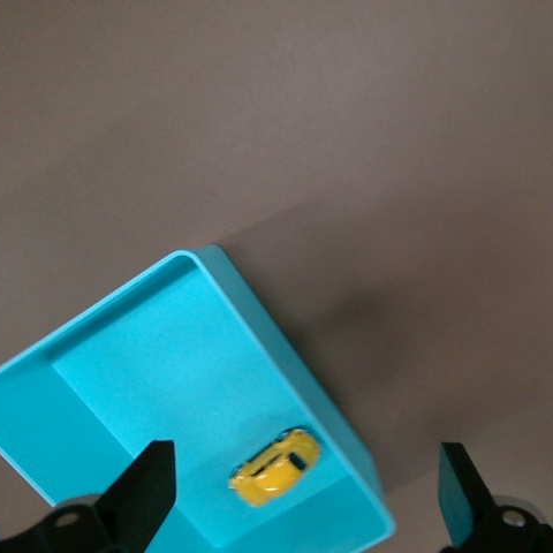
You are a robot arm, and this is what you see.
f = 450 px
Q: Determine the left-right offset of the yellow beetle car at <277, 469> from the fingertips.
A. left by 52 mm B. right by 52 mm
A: A. left by 52 mm
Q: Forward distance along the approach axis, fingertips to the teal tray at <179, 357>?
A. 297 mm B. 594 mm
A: A. 297 mm
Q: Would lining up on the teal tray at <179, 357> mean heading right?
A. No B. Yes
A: A. No
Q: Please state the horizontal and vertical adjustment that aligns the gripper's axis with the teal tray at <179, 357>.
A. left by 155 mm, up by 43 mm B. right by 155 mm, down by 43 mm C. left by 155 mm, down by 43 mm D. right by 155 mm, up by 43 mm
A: C. left by 155 mm, down by 43 mm
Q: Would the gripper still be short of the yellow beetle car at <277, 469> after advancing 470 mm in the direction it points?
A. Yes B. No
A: B. No
